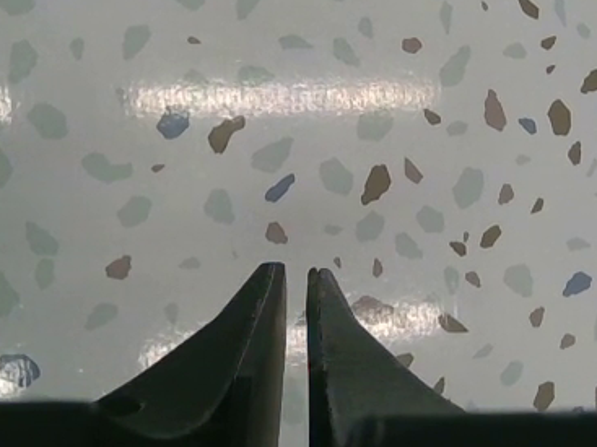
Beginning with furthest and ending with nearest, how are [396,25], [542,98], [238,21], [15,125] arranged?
[542,98] → [396,25] → [238,21] → [15,125]

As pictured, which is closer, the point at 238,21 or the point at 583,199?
the point at 238,21

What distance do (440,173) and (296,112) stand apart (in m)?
0.077

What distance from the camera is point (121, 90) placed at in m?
0.257

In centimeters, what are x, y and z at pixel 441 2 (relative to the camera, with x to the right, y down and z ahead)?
(6.9, -10.7, 29.6)

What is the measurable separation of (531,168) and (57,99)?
22.5 cm

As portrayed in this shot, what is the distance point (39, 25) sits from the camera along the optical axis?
0.246 meters

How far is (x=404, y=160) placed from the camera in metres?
0.297

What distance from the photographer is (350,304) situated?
0.294 metres

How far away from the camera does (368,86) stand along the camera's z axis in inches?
11.35

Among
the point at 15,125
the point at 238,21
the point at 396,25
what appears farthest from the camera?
the point at 396,25

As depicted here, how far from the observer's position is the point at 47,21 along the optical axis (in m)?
0.246

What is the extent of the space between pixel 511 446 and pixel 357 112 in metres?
0.262

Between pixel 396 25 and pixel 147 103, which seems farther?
pixel 396 25

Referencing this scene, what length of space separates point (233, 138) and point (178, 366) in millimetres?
191

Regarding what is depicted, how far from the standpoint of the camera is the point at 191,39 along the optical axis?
0.263m

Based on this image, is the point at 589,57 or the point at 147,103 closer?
the point at 147,103

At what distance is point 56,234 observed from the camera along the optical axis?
0.254 metres

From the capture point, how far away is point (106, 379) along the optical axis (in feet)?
0.867

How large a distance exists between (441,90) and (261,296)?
0.209 m

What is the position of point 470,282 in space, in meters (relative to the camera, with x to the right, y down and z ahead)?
(0.085, 0.029, 0.312)

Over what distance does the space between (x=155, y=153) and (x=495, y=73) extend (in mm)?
170

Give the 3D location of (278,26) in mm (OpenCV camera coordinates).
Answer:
(-9, -87, 274)
